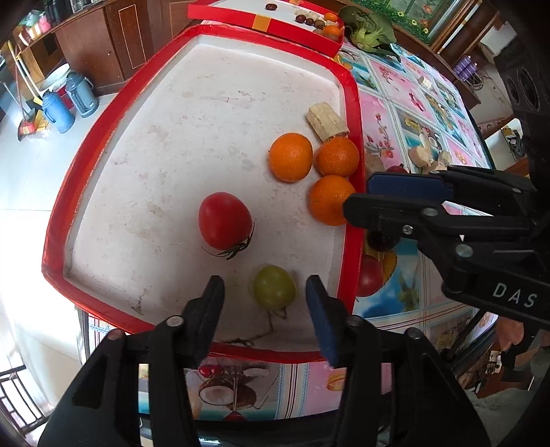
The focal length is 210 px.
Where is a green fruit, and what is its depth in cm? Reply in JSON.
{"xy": [274, 284], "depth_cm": 11.7}
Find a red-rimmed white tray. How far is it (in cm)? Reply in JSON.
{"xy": [191, 128], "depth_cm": 15.3}
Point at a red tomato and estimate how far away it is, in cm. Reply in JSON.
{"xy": [371, 273], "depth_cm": 13.4}
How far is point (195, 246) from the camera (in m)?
0.132
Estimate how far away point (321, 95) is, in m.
0.202
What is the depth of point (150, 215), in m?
0.129
